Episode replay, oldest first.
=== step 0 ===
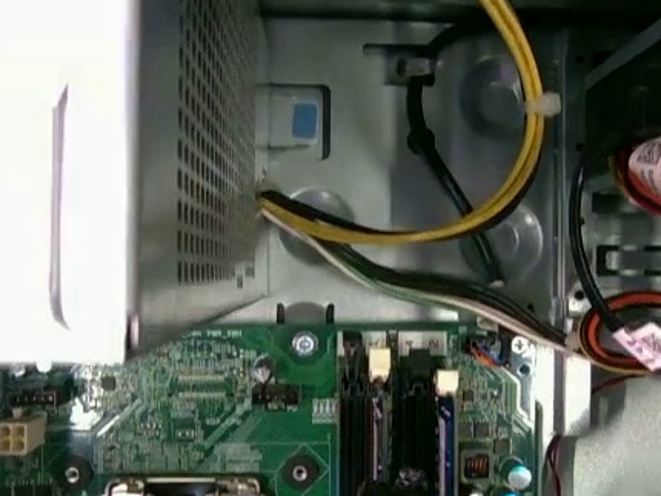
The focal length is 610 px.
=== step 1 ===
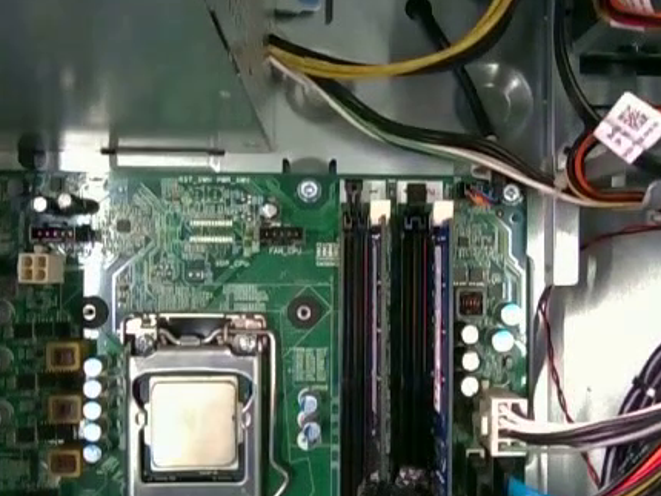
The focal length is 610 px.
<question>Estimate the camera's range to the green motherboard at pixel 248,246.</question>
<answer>~8.6 inches.</answer>
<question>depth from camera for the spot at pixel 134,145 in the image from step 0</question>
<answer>~2.5 inches.</answer>
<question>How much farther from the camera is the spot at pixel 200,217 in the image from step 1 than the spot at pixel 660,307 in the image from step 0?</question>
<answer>2.3 inches.</answer>
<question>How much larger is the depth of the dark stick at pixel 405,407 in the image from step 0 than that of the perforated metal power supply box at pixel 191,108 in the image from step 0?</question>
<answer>~4.0 inches.</answer>
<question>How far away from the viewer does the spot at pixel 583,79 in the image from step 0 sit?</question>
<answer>~8.5 inches.</answer>
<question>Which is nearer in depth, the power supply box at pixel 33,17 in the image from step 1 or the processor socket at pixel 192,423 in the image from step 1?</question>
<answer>The power supply box.</answer>
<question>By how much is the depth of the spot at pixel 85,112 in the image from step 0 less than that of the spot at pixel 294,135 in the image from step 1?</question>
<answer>6.6 inches.</answer>
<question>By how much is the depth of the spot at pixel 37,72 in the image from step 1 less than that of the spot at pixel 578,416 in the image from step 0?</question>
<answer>2.8 inches.</answer>
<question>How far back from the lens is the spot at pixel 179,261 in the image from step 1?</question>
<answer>~8.6 inches.</answer>
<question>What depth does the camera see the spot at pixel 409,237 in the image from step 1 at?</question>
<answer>~8.3 inches.</answer>
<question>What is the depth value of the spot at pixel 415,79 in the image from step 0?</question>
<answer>~8.5 inches.</answer>
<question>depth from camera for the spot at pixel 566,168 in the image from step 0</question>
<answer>~8.5 inches.</answer>
